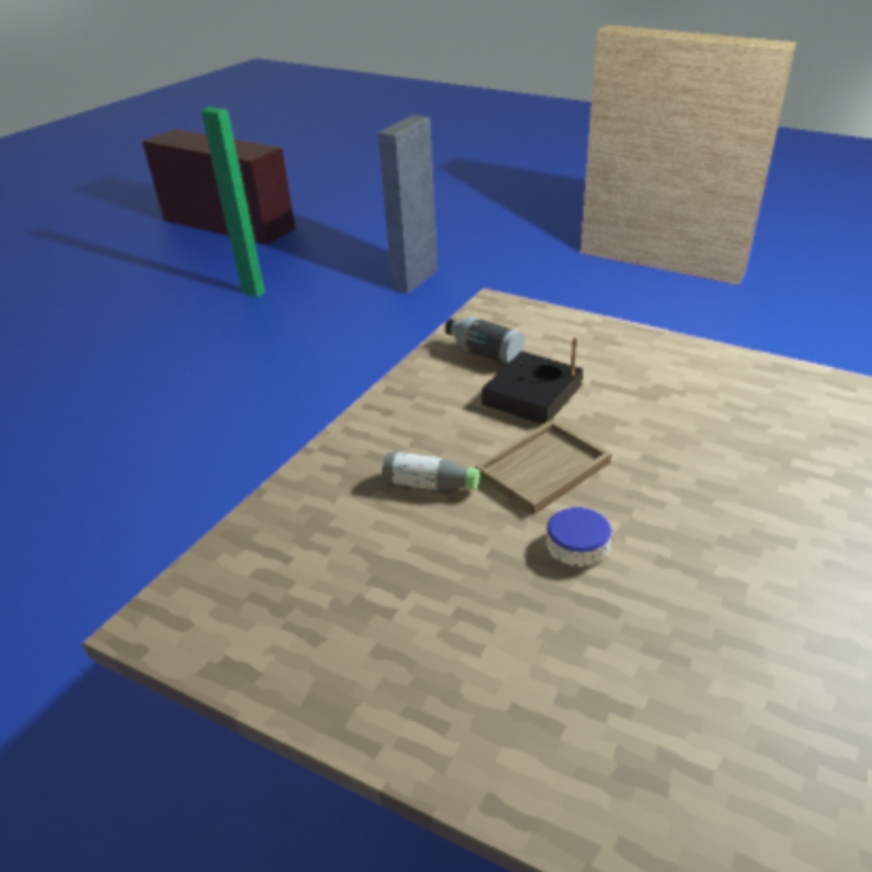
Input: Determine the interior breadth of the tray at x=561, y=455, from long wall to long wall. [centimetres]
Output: 10.6
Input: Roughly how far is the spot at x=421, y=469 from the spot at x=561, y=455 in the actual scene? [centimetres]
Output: 22.0
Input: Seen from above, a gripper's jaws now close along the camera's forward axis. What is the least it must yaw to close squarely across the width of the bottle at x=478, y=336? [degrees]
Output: 37
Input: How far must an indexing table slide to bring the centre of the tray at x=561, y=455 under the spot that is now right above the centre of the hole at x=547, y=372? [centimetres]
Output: 21.5
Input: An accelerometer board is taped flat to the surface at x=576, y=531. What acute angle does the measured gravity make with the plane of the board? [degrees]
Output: 90
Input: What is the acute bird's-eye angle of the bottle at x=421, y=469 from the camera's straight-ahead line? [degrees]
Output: 72
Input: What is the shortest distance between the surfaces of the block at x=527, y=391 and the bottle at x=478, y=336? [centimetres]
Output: 1.2
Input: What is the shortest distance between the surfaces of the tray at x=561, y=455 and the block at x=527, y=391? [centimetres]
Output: 1.2
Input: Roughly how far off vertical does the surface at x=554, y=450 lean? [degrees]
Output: 90
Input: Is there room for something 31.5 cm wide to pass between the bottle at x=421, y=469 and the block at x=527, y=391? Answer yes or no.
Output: no
